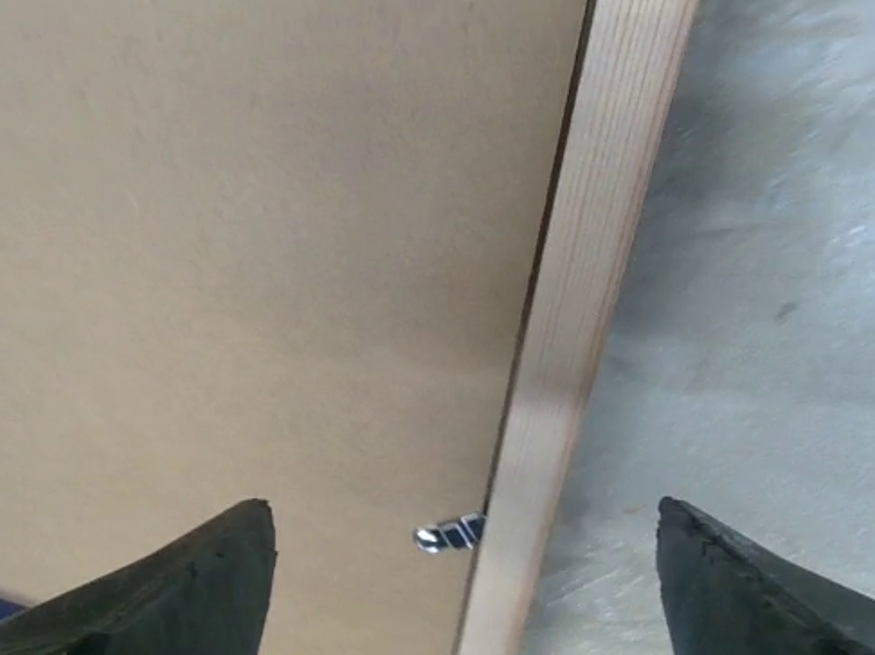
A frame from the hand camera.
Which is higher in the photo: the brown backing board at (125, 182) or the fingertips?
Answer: The brown backing board at (125, 182).
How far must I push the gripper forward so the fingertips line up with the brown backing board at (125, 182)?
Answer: 7.1 centimeters.
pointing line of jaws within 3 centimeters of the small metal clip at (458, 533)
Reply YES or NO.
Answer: NO.
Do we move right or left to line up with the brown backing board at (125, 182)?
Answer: Left.
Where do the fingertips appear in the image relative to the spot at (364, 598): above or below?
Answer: Above.
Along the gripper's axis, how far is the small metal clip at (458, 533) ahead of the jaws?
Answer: 3.2 centimeters.
